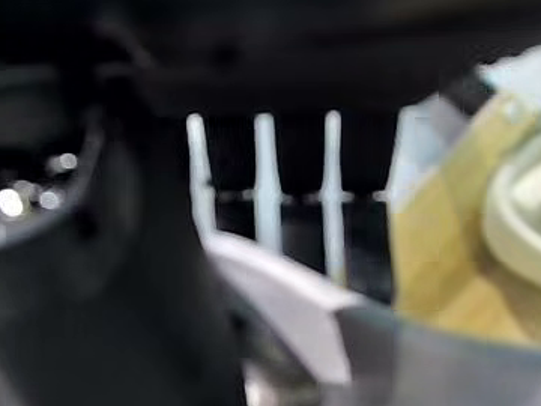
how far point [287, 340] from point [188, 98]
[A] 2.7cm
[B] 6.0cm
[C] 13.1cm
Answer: B
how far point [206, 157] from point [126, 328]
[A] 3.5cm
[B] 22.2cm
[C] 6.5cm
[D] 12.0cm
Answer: C
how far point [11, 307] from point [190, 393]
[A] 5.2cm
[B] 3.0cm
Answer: B
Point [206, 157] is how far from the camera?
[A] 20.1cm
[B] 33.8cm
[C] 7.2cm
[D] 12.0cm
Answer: D
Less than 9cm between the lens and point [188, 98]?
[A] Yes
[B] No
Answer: A
